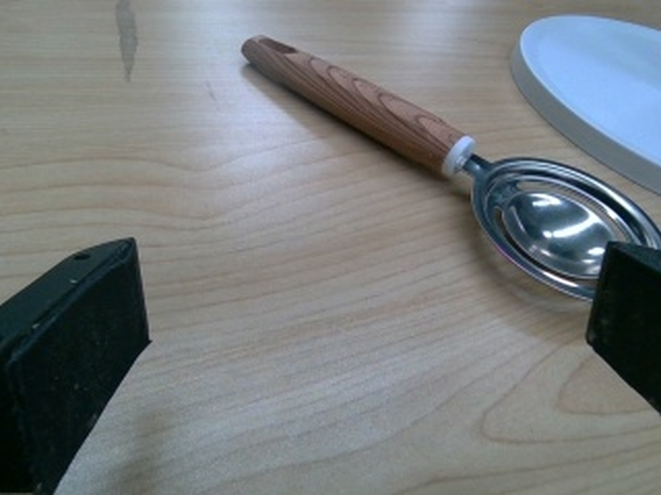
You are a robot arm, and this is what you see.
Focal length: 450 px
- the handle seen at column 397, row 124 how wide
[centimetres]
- Approximately 1.9 cm
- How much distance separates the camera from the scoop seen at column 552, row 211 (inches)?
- Approximately 6.6 in
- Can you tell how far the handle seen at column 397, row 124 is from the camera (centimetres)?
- Approximately 18.0 cm
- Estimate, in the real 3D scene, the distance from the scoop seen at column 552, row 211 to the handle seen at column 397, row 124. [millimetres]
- Approximately 68 mm
